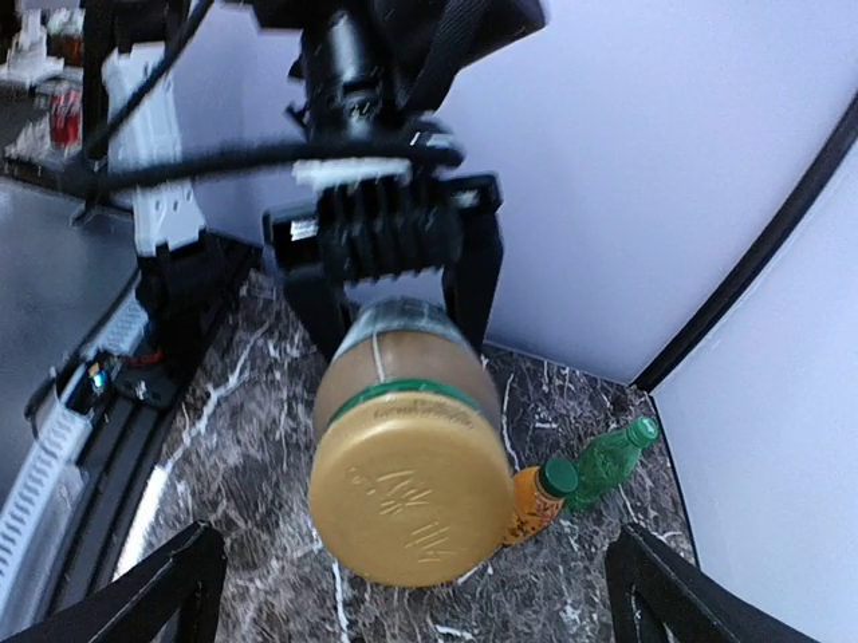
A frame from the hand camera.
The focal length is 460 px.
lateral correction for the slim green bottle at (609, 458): right
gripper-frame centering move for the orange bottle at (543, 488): right 4.7 in, down 9.0 in
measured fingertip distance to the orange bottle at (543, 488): 13.7 in
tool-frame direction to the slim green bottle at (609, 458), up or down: down
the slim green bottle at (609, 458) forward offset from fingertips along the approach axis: 11.4 in
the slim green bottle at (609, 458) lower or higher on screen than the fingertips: higher
